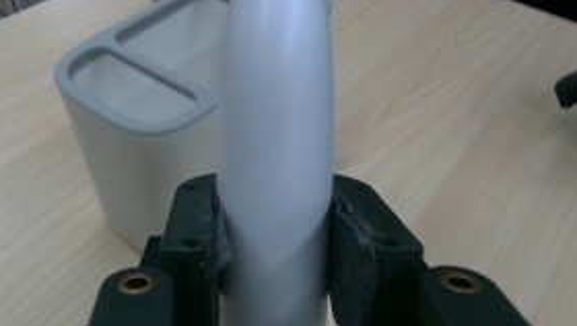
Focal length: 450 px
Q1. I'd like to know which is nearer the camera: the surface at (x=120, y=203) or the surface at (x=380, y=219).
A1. surface at (x=380, y=219)

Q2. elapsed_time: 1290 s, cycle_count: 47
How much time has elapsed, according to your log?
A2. The elapsed time is 1290 s.

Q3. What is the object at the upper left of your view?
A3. A whitish divided holder

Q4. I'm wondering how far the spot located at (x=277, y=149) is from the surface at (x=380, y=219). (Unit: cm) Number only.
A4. 2.3

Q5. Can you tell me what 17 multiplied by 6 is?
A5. 17 multiplied by 6 is 102.

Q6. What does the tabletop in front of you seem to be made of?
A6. Light wood or wood-look laminate

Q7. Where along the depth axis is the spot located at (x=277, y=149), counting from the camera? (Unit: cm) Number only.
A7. 8.8

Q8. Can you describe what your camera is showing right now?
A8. Your two black gripper fingers are holding a smooth, pale, rounded object upright above a light wood-grain table, with a whitish divided container behind it and part of something dark at the right edge.

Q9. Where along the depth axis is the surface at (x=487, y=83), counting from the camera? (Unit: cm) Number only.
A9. 42.5

